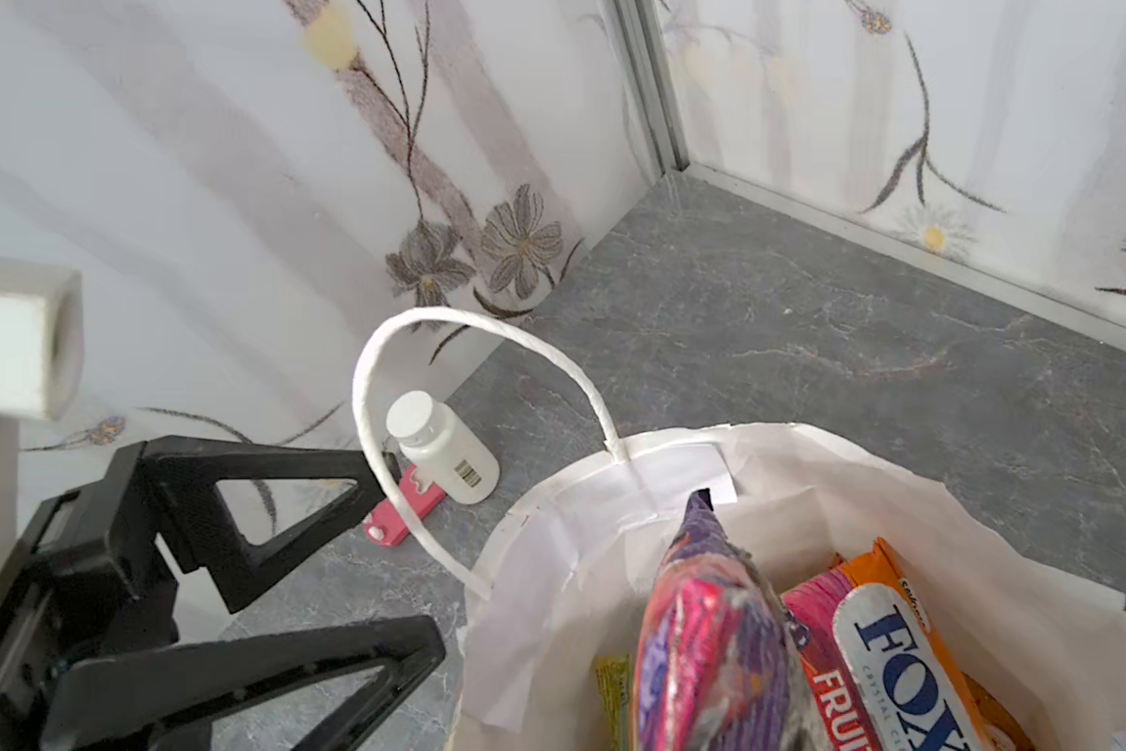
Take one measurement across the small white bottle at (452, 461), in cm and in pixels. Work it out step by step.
True span ≈ 10.9 cm
Opposite edges: (395, 400), (486, 496)
Apparent span = √((486 - 395)² + (496 - 400)²) = 132 px
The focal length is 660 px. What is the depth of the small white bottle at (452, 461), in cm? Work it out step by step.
Distance from the camera = focal length × true span / apparent span = 660 × 10.9 / 132 = 54.5 cm
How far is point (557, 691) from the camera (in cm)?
27.9
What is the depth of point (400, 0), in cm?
50.7
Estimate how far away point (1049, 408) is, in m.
0.495
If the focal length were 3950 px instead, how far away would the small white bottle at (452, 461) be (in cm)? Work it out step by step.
Distance from the camera = focal length × true span / apparent span = 3950 × 10.9 / 132 = 326.2 cm
